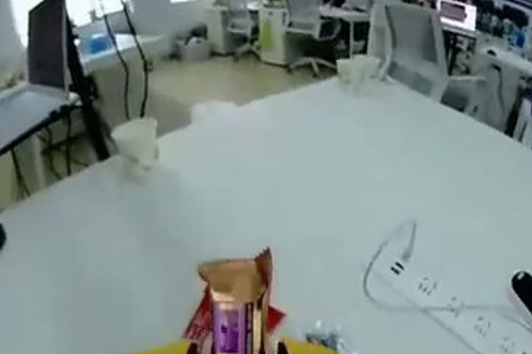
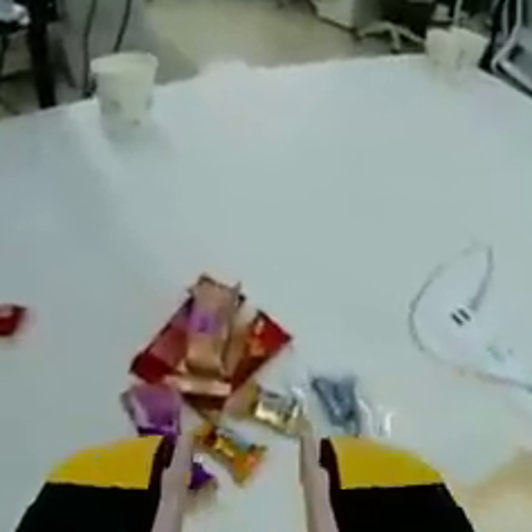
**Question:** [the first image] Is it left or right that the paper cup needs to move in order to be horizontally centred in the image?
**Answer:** right

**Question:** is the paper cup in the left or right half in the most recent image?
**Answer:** left

